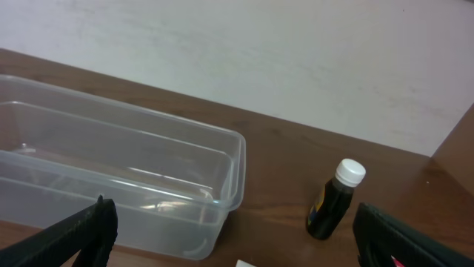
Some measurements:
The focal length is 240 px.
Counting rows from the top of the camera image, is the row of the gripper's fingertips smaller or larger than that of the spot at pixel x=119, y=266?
The row number is smaller for the gripper's fingertips.
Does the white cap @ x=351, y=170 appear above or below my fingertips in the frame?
The white cap @ x=351, y=170 appears above the fingertips in the frame.
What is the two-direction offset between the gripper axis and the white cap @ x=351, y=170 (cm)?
Go 13.5 cm to the right and 8.4 cm down.
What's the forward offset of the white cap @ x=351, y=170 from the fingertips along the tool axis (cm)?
About 16.4 cm.
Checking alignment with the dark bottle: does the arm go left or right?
right
